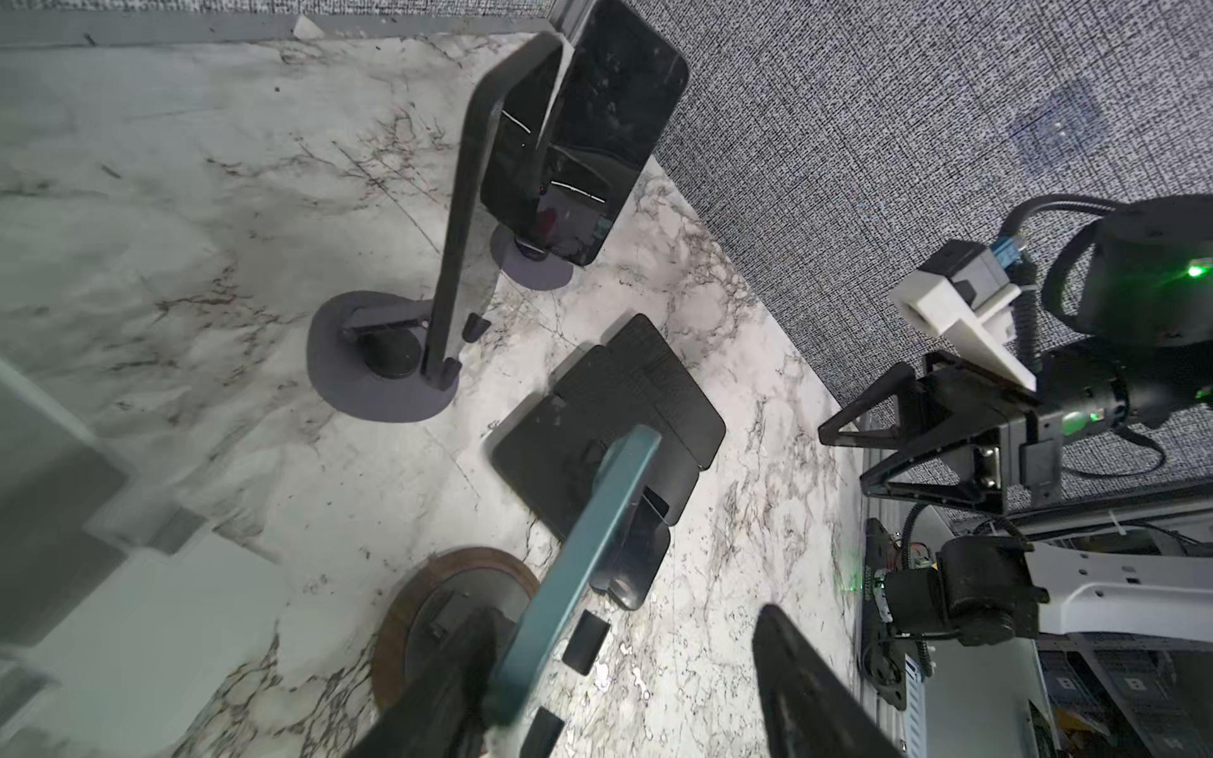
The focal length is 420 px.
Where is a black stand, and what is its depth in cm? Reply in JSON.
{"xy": [368, 327], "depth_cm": 23.7}
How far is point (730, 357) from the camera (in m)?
0.511
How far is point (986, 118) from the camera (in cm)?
47.6
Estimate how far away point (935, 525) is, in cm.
71.4
